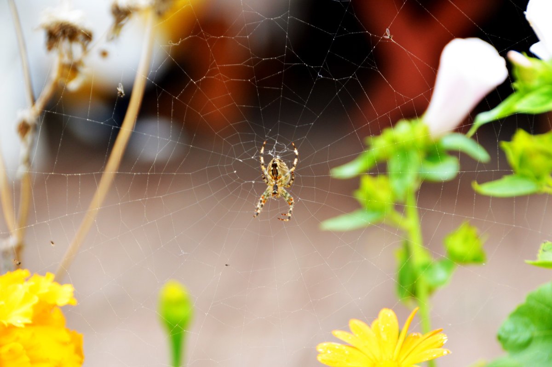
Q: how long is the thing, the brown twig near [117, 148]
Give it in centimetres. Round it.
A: 13
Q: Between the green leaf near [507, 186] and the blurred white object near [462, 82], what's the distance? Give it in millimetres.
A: 44
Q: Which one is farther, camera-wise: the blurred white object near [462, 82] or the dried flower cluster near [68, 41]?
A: dried flower cluster
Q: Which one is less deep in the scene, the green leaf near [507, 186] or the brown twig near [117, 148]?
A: green leaf
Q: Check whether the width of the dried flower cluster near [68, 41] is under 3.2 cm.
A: yes
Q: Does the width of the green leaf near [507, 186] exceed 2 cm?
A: no
